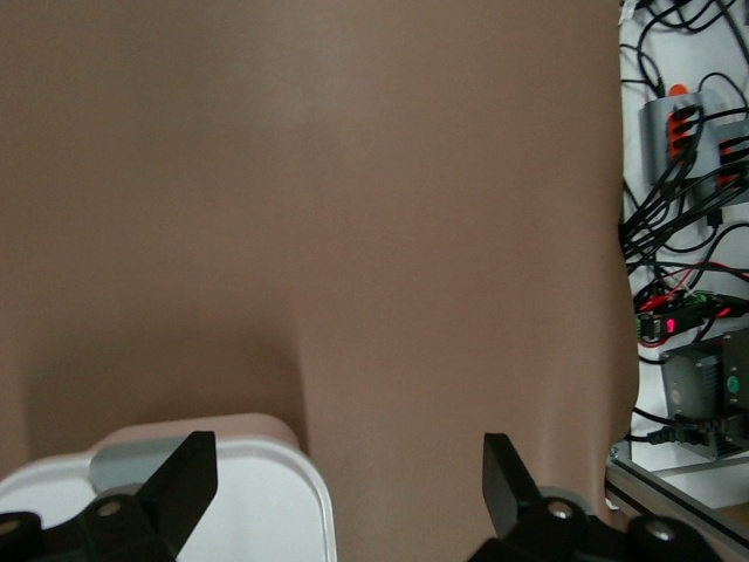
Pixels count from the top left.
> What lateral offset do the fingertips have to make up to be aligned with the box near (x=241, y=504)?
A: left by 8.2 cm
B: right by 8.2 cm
A: left by 8.2 cm
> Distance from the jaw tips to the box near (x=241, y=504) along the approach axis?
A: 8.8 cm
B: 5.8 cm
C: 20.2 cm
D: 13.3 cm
D: 13.3 cm
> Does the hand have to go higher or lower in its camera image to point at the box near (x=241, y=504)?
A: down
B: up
A: down
